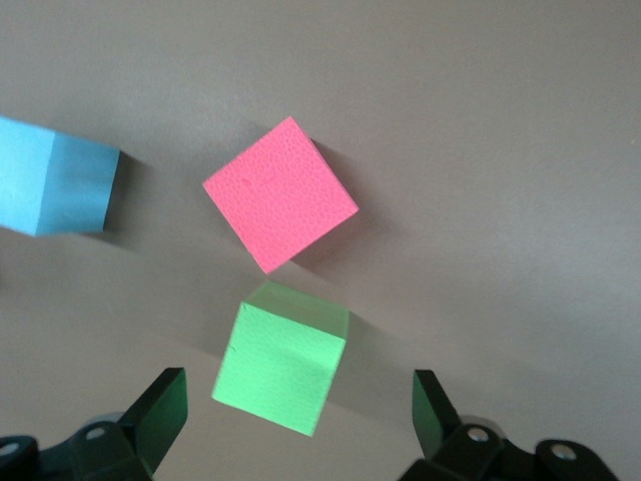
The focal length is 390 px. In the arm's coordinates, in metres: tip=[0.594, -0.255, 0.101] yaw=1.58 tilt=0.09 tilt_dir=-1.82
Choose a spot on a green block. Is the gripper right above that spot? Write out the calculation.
Green block: pixel (281, 360)
Spot straight below the gripper: (312, 355)
Offset right in the picture ≈ -0.017 m
Offset up in the picture ≈ -0.003 m
Picture right, in the arm's axes = (cos(yaw), sin(yaw)) = (cos(1.58), sin(1.58)) = (-0.009, 1.000)
Picture up, in the arm's axes = (-sin(yaw), cos(yaw)) = (-1.000, -0.009)
Move = offset right × picture right + offset up × picture up = -0.017 × (-0.009, 1.000) + (-0.003) × (-1.000, -0.009) = (0.003, -0.017) m
Goal = tip + move = (0.594, -0.255) + (0.003, -0.017) = (0.597, -0.272) m
Length of the move = √(0.003² + (-0.017)²) = 0.017 m
Lined up (within 0.02 m)? 0.017 < 0.02, so yes
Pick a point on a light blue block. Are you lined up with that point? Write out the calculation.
Light blue block: pixel (56, 175)
Spot straight below the gripper: (312, 355)
Offset right in the picture ≈ -0.151 m
Offset up in the picture ≈ 0.101 m
Picture right, in the arm's axes = (cos(yaw), sin(yaw)) = (cos(1.58), sin(1.58)) = (-0.009, 1.000)
Picture up, in the arm's axes = (-sin(yaw), cos(yaw)) = (-1.000, -0.009)
Move = offset right × picture right + offset up × picture up = -0.151 × (-0.009, 1.000) + 0.101 × (-1.000, -0.009) = (-0.100, -0.152) m
Goal = tip + move = (0.594, -0.255) + (-0.100, -0.152) = (0.494, -0.407) m
Length of the move = √((-0.100)² + (-0.152)²) = 0.182 m
Lined up (within 0.02 m)? 0.182 ≥ 0.02, so no
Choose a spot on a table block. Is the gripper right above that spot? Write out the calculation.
Table block: pixel (278, 194)
Spot straight below the gripper: (312, 355)
Offset right in the picture ≈ -0.015 m
Offset up in the picture ≈ 0.086 m
Picture right, in the arm's axes = (cos(yaw), sin(yaw)) = (cos(1.58), sin(1.58)) = (-0.009, 1.000)
Picture up, in the arm's axes = (-sin(yaw), cos(yaw)) = (-1.000, -0.009)
Move = offset right × picture right + offset up × picture up = -0.015 × (-0.009, 1.000) + 0.086 × (-1.000, -0.009) = (-0.086, -0.016) m
Goal = tip + move = (0.594, -0.255) + (-0.086, -0.016) = (0.508, -0.271) m
Length of the move = √((-0.086)² + (-0.016)²) = 0.087 m
Lined up (within 0.02 m)? 0.087 ≥ 0.02, so no
